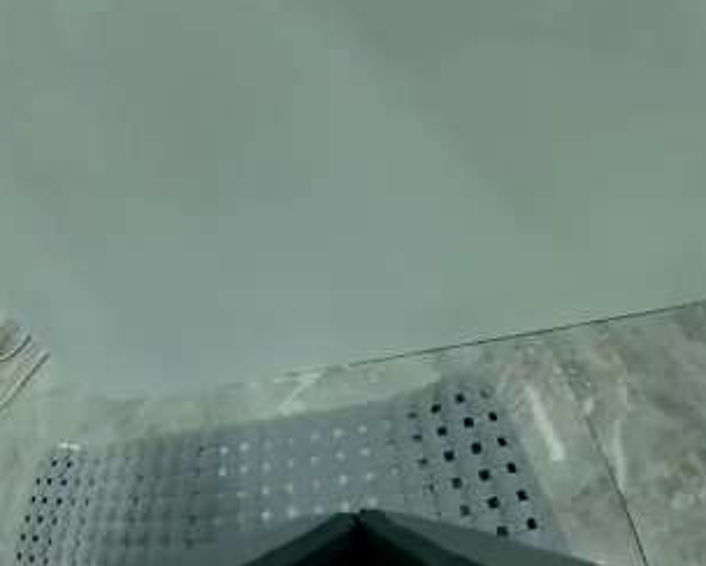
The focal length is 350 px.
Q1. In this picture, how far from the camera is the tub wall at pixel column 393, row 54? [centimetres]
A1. 21.0

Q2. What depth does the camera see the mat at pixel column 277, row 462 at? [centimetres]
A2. 33.5

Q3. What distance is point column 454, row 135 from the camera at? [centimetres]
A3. 24.8

